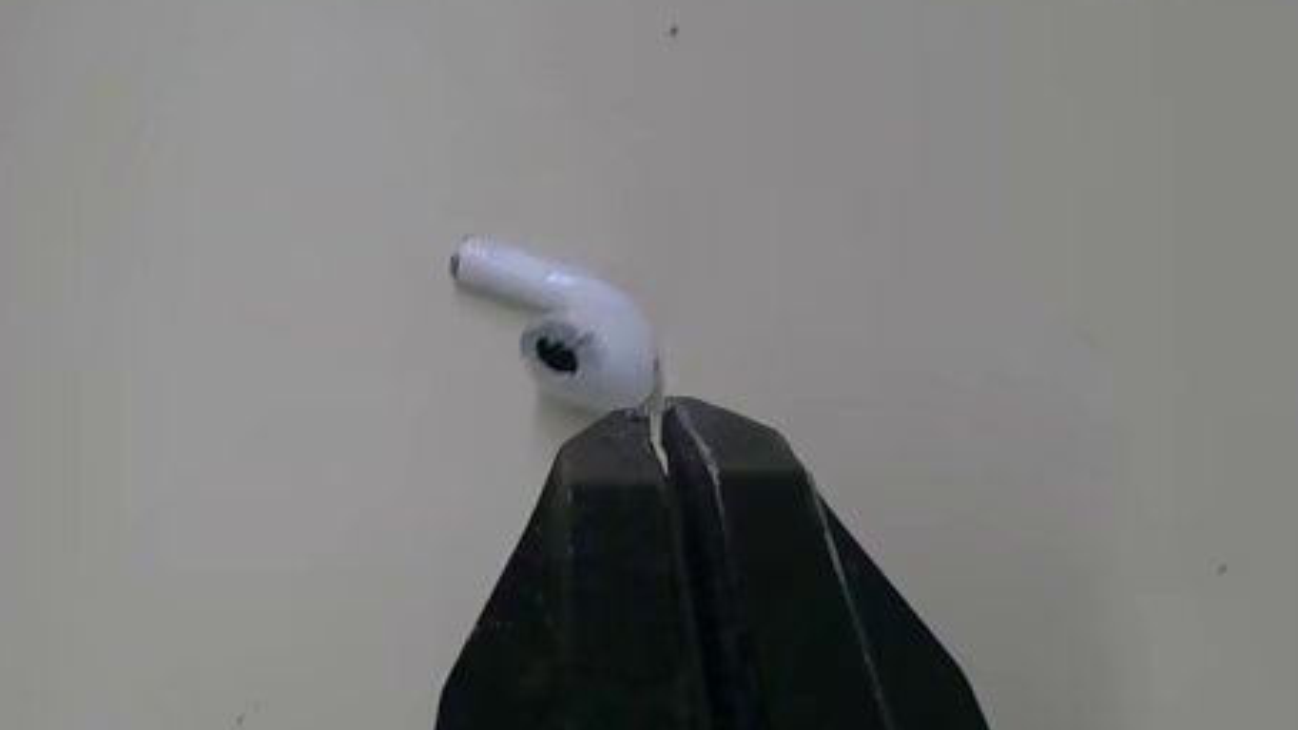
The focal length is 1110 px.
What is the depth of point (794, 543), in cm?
6.9
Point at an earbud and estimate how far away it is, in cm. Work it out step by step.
Pixel: (566, 320)
Edge pixels: (504, 244), (638, 407)
Size in pixels = √((638 - 504)² + (407 - 244)²) = 211 px
Actual size ≈ 2.7 cm
Depth = focal length · actual size / size in pixels = 1110 · 2.7 / 211 = 14.2 cm
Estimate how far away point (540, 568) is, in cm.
7.2
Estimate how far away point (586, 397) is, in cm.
13.3
